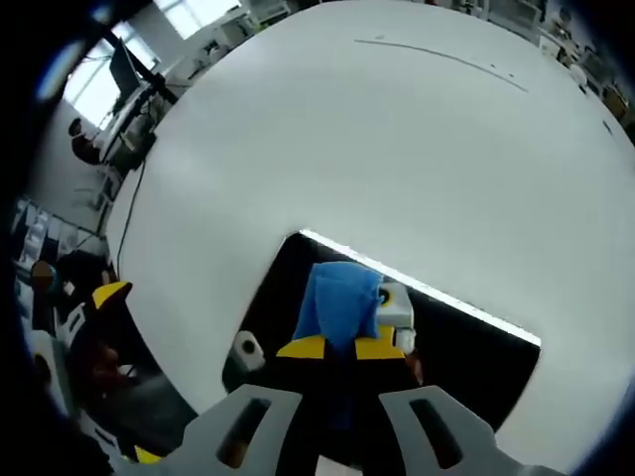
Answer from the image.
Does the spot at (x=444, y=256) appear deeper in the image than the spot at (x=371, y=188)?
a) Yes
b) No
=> b
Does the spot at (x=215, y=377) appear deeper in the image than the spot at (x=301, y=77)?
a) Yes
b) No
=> b
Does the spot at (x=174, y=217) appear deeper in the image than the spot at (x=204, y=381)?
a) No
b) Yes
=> b
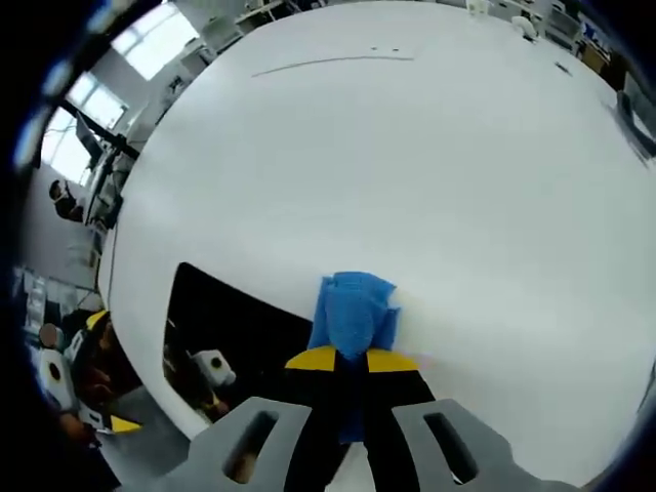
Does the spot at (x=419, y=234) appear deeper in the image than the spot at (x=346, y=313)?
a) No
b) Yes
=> b
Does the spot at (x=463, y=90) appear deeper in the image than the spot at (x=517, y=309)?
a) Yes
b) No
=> a
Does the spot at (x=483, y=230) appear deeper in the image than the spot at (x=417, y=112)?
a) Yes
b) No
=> b
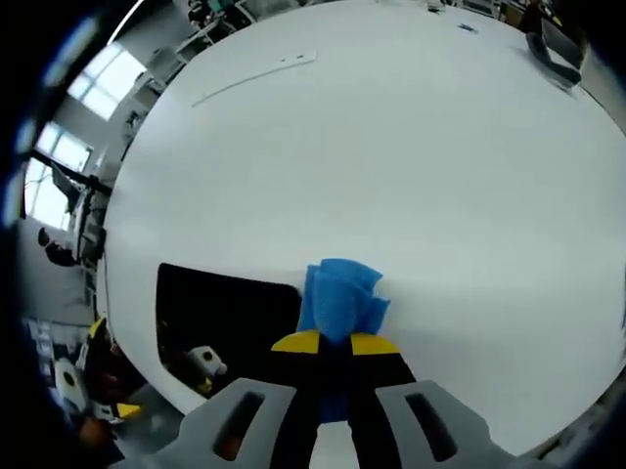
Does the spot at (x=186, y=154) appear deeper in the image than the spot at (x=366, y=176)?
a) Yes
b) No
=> a
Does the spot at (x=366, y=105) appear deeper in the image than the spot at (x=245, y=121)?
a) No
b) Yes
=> a
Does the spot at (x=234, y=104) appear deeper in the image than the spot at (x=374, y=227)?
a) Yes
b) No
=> a
